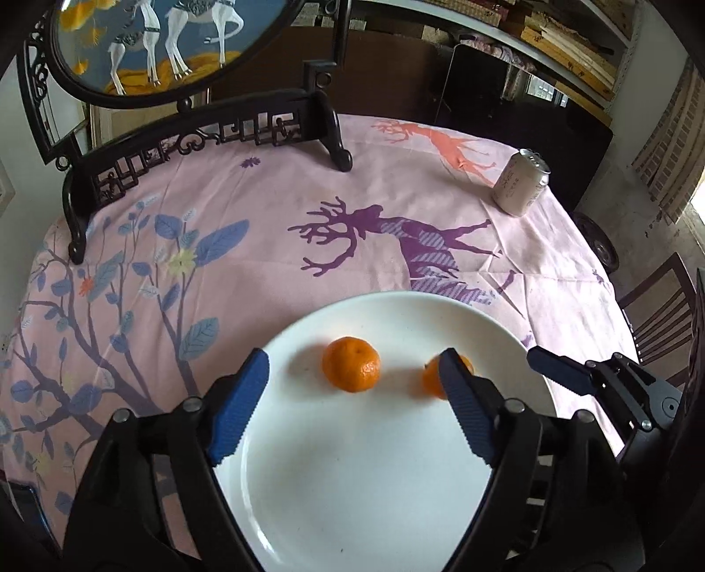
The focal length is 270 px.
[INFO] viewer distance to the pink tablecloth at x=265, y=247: 24.0 cm
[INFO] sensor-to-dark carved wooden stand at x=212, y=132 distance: 27.5 cm
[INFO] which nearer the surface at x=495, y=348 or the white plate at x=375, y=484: The white plate at x=375, y=484
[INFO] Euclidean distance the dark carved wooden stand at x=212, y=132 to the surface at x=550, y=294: 46.4 cm
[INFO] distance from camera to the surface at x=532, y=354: 15.1 cm
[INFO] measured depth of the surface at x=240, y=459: 12.7 cm
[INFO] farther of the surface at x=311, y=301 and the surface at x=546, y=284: The surface at x=546, y=284
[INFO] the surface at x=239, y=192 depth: 27.9 cm
